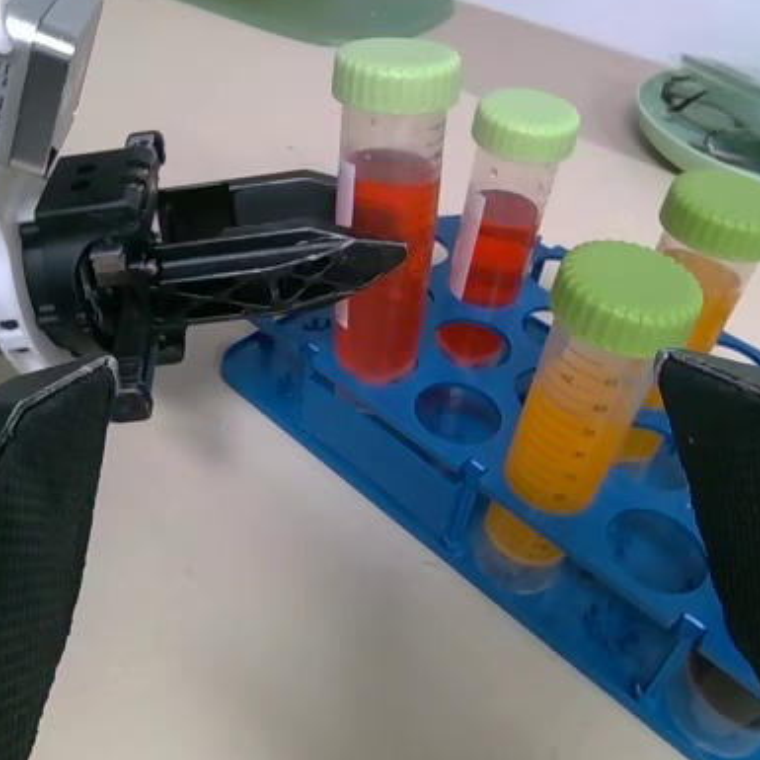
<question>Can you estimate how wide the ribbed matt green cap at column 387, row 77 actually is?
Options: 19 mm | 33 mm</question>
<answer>33 mm</answer>
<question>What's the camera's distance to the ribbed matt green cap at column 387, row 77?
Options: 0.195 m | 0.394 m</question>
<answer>0.195 m</answer>
